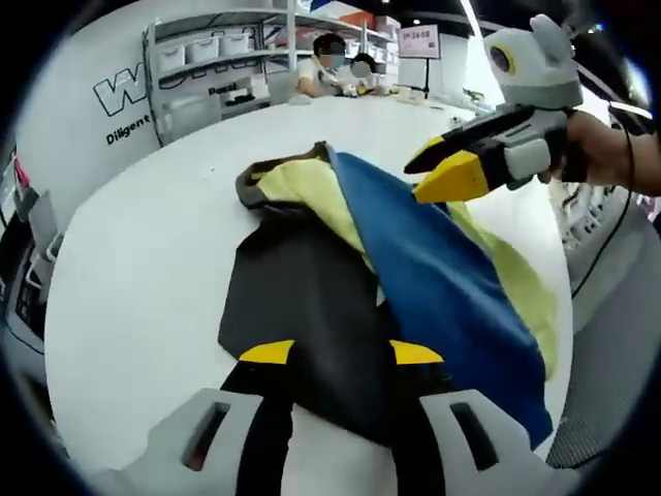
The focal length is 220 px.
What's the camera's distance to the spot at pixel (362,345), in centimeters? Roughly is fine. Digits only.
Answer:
13
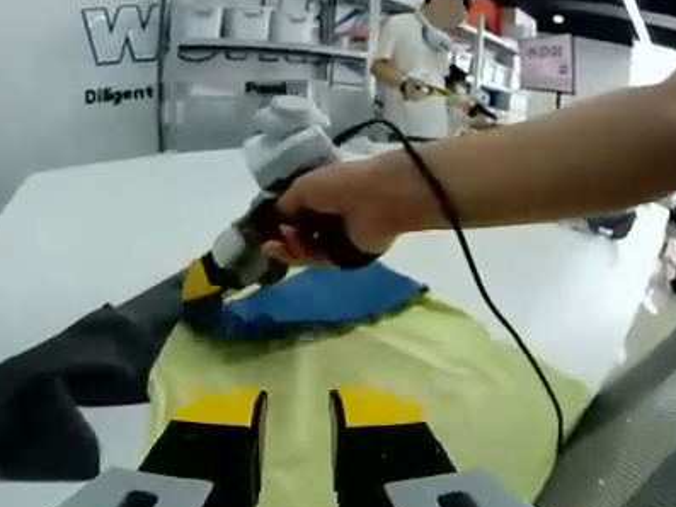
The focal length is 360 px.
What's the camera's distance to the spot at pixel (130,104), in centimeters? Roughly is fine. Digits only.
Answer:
218
